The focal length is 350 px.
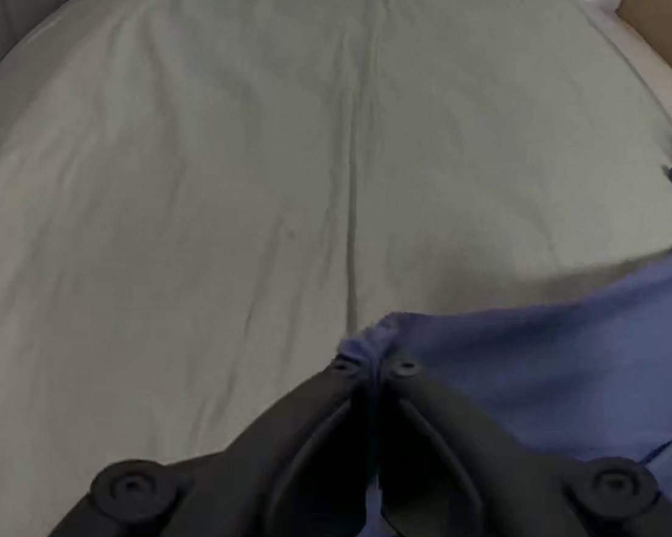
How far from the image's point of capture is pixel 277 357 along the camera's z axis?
7.15 inches

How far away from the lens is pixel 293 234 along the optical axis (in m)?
0.214

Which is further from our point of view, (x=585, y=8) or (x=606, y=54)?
(x=585, y=8)

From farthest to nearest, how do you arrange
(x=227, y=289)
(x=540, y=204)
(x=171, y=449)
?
(x=540, y=204) → (x=227, y=289) → (x=171, y=449)

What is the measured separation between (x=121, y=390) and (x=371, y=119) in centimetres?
26.3

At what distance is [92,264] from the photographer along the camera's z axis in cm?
19.5

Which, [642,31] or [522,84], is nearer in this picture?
[522,84]

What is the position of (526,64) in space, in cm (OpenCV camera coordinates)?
(23.9, -25.0, 33.7)

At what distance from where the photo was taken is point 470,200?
0.764 feet

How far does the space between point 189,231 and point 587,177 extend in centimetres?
33.5

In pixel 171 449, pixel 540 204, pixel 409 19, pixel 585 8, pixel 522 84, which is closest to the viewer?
pixel 171 449

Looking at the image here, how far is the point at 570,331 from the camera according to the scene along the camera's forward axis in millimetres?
189

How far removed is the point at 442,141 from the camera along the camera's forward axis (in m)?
0.259

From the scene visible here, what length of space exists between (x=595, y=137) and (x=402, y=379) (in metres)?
0.366

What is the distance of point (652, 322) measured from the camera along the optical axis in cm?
19.2

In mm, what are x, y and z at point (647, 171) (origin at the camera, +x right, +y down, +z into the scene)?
(350, -92, 271)

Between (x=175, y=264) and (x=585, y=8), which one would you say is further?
(x=585, y=8)

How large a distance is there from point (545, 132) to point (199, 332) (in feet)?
1.109

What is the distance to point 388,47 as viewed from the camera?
0.320 metres

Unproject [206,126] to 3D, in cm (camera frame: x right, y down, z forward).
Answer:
(-10.6, -10.9, 25.0)

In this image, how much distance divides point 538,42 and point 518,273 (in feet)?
1.380

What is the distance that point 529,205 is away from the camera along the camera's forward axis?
0.235 meters

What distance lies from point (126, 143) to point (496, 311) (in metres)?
0.298
